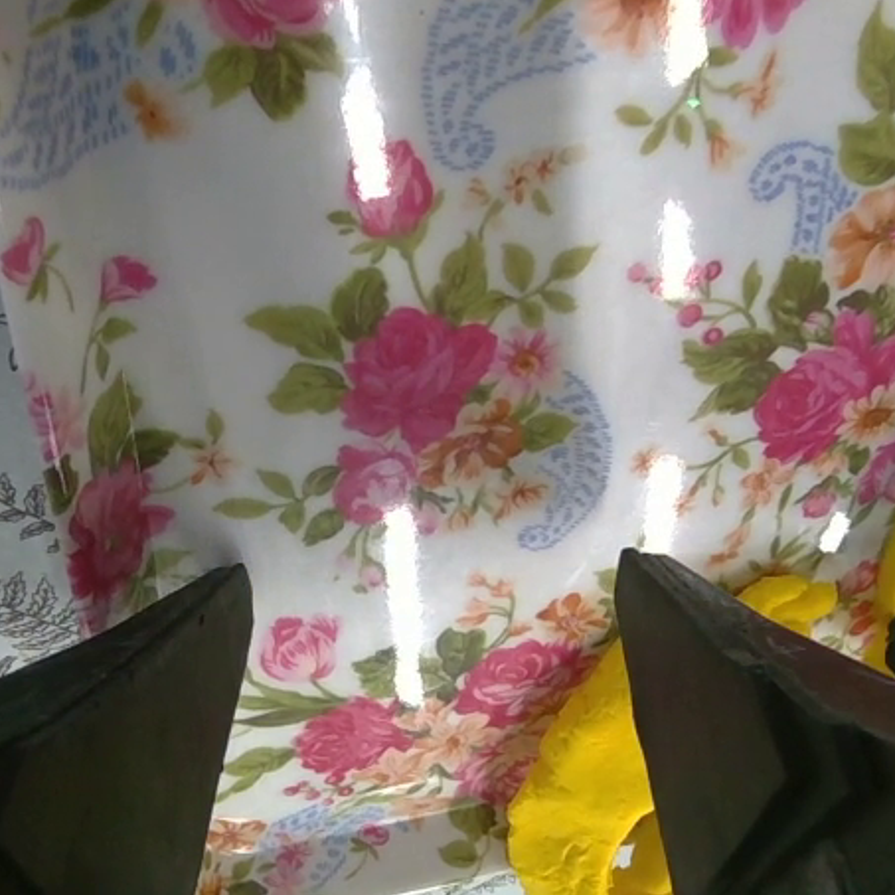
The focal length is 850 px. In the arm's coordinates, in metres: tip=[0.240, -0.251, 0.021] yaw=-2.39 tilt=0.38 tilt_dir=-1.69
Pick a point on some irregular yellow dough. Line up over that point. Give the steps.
Irregular yellow dough: pixel (579, 813)
Where the gripper would land: (419, 536)
Gap right in the image ~ 0.031 m
Gap up in the image ~ -0.075 m
Image right, in the arm's axes = (cos(yaw), sin(yaw)) = (cos(-2.39), sin(-2.39)) = (-0.731, -0.683)
Image up, in the arm's axes = (-sin(yaw), cos(yaw)) = (0.683, -0.731)
Move = gap right * image right + gap up * image up = 0.031 * (-0.731, -0.683) + (-0.075) * (0.683, -0.731) = (-0.074, 0.034) m
New position = tip + move = (0.240, -0.251) + (-0.074, 0.034) = (0.166, -0.217) m
Distance to move = sqrt((-0.074)**2 + 0.034**2) = 0.081 m
Lined up to begin with (within 0.02 m)? 0.081 >= 0.02, so no
